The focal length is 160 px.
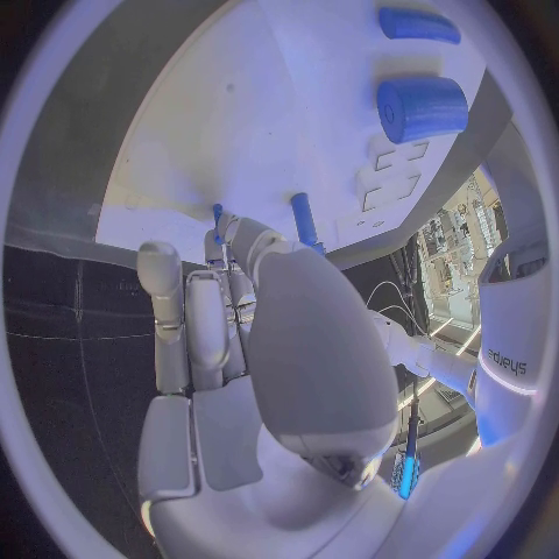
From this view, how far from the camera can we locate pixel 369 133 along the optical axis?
0.088 metres

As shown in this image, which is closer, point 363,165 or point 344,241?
point 363,165

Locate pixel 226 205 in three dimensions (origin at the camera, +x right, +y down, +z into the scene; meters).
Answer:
(-0.047, -0.058, 0.145)

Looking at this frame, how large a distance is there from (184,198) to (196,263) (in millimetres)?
149

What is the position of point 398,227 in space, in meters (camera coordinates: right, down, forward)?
(0.302, -0.100, 0.300)

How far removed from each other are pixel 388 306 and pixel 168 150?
92.7cm

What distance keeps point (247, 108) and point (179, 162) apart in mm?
55

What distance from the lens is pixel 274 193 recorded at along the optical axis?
14.5 cm

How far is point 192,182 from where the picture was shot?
10.7 cm

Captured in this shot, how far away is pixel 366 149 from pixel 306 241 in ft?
0.281

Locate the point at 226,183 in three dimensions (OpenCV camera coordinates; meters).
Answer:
(-0.039, -0.064, 0.119)

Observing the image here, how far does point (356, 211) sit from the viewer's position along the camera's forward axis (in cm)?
19.7

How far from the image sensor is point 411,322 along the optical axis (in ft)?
1.924

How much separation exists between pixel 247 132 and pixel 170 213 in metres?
0.099

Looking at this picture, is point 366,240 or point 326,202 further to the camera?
point 366,240

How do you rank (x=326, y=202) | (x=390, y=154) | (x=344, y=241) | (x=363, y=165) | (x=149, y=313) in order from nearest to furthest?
(x=390, y=154) < (x=363, y=165) < (x=326, y=202) < (x=344, y=241) < (x=149, y=313)

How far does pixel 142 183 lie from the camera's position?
0.087 metres

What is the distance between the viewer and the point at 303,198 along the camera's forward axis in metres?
0.132

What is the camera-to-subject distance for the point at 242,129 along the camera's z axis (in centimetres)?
8.0

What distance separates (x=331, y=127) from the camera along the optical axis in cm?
8.6

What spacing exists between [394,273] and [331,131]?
80.4 centimetres

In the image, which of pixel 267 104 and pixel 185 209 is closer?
pixel 267 104

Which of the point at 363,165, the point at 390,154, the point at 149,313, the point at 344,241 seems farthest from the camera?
the point at 149,313
